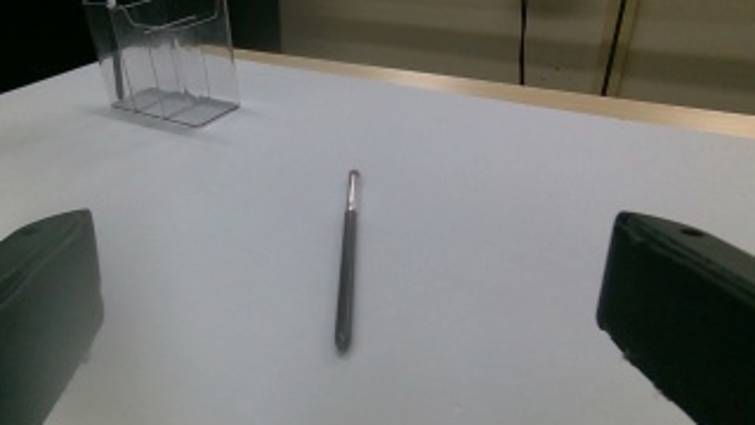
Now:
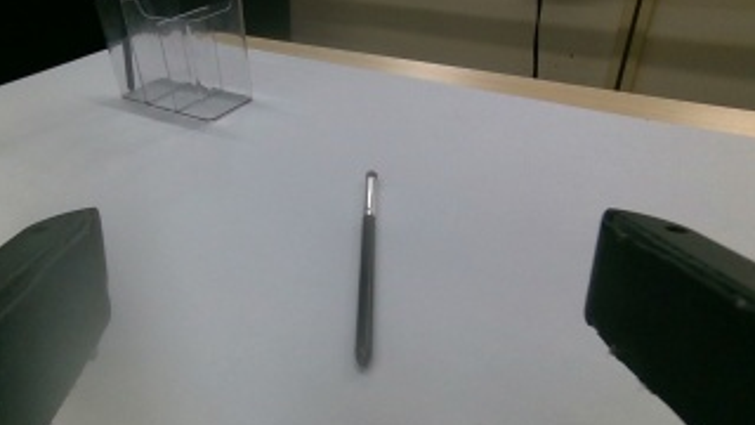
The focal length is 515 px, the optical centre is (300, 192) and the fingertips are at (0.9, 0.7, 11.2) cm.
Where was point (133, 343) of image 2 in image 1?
[123, 338]
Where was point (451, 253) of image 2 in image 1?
[433, 246]
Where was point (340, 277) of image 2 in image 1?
[323, 269]
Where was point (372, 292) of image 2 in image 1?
[352, 283]
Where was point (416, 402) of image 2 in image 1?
[395, 384]
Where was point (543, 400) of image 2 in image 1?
[528, 383]
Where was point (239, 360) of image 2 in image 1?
[223, 350]
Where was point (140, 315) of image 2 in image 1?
[130, 311]
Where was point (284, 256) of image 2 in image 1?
[268, 251]
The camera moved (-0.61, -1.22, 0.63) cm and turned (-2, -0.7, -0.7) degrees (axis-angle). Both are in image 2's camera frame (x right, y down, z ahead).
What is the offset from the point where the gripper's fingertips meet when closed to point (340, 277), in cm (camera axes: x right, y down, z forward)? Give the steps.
Match in image 1: (323, 269)
Lens distortion: small
With the camera's turn undone = (323, 269) rotated by (2, 0.7, 0.7) degrees = (328, 251)
Shift in y = 251 - 277 = -26 px
Pixels from centre = 251 - 192 = 59 px
Depth = (focal length · move down - pixels from centre · move ahead) / shift = (515 · (-1.22) - 59 · 0.63) / (-26) = (-628.3 - 37.17) / (-26) = -665.47 / (-26) = 25.6 cm
Right of the camera = (x - centre x) · depth / focal length = (340 - 300) · 25.6 / 515 = 2.0 cm
Down from the camera = (y - centre y) · depth / focal length = (277 - 192) · 25.6 / 515 = 4.2 cm
Offset = (right, down, depth) - fingertips = (2.0, 4.2, 25.6) - (0.9, 0.7, 11.2) = (1.1, 3.5, 14.4) cm
Between the fingers? no
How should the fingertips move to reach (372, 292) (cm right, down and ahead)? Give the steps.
Match in image 1: (352, 283)
Lens distortion: small
With the camera's turn undone = (352, 283) rotated by (2, 0.7, 0.7) degrees = (357, 265)
Shift in y = 265 - 292 = -27 px
Pixels from centre = 265 - 192 = 73 px
Depth = (focal length · move down - pixels from centre · move ahead) / shift = (515 · (-1.22) - 73 · 0.63) / (-27) = (-628.3 - 45.99) / (-27) = -674.29 / (-27) = 25.0 cm
Right of the camera = (x - centre x) · depth / focal length = (372 - 300) · 25.0 / 515 = 3.5 cm
Down from the camera = (y - centre y) · depth / focal length = (292 - 192) · 25.0 / 515 = 4.9 cm
Offset = (right, down, depth) - fingertips = (3.5, 4.9, 25.0) - (0.9, 0.7, 11.2) = (2.6, 4.2, 13.8) cm
Between the fingers? no
